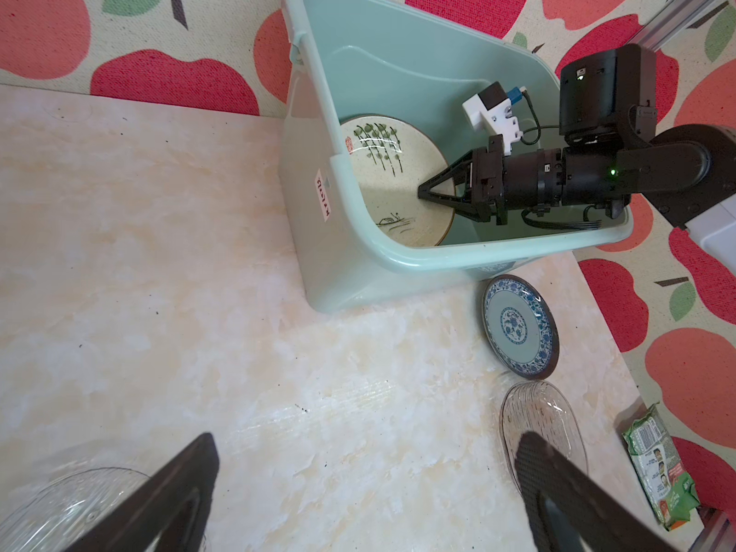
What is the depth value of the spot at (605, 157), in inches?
11.3 inches
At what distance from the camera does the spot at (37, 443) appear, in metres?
0.231 metres
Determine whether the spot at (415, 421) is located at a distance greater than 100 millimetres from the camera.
yes
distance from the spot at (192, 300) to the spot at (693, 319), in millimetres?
772 millimetres
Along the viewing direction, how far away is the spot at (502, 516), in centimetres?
36.3 centimetres
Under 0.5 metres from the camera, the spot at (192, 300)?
yes
